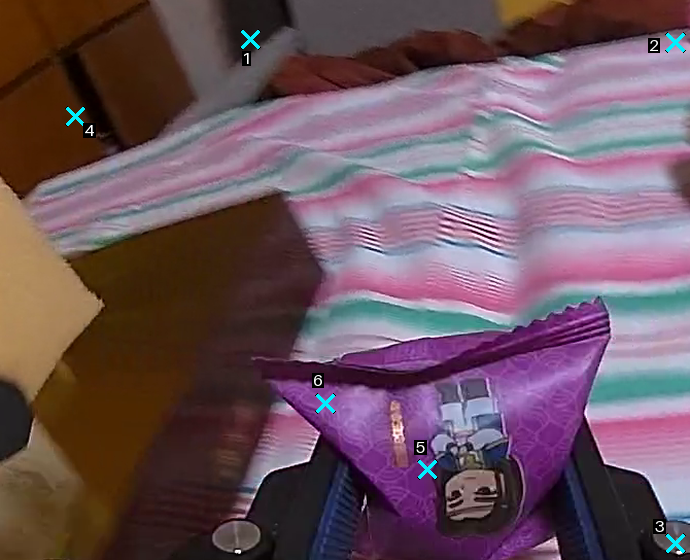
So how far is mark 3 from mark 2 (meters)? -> 0.459 m.
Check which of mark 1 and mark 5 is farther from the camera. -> Mark 1.
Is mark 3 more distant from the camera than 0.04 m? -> Yes.
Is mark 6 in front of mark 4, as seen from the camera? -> Yes.
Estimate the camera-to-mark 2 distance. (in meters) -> 0.416 m.
